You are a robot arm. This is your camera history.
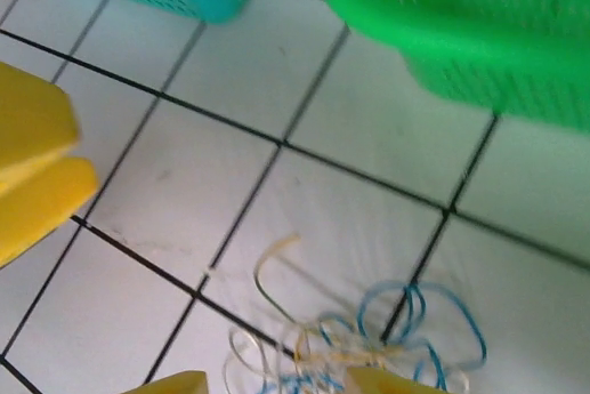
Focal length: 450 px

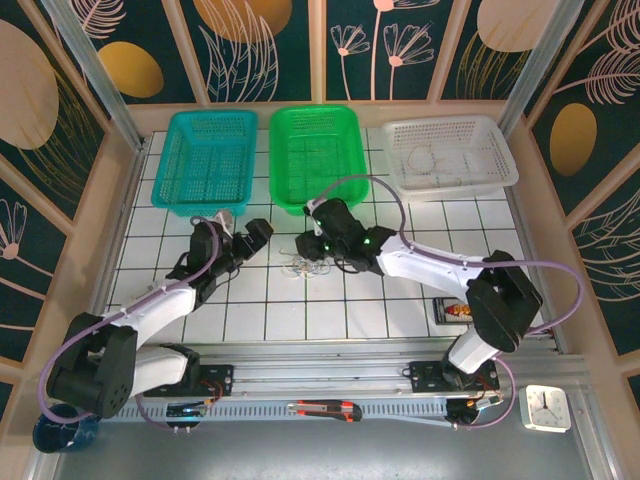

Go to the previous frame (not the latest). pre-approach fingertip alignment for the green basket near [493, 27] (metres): 0.069 right, then 0.065 up
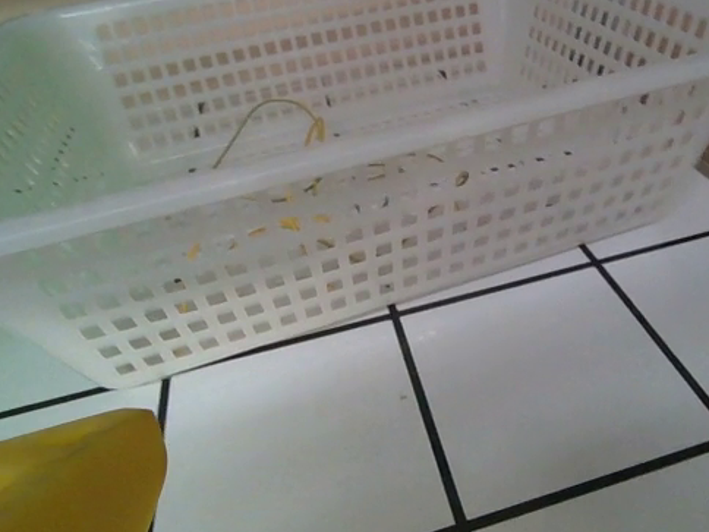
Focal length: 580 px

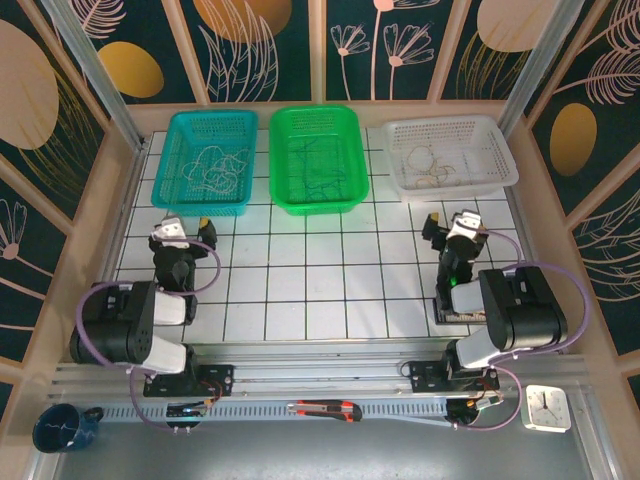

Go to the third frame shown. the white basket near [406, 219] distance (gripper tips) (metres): 0.123
